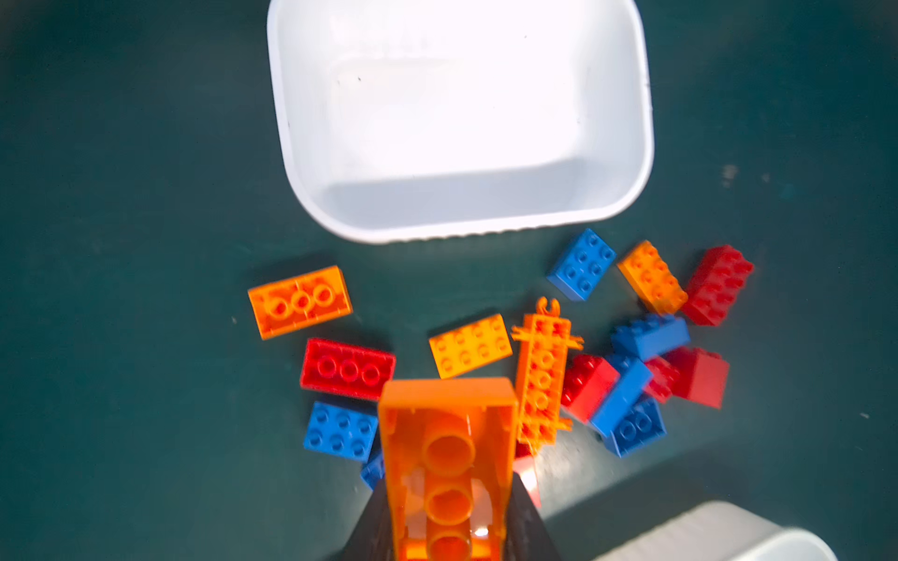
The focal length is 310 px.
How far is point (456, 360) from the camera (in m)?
0.26
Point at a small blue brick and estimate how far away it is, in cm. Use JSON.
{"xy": [578, 271], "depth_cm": 26.1}
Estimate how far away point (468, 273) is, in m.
0.27
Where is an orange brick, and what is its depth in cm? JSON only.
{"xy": [304, 300], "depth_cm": 23.1}
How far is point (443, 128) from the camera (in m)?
0.26
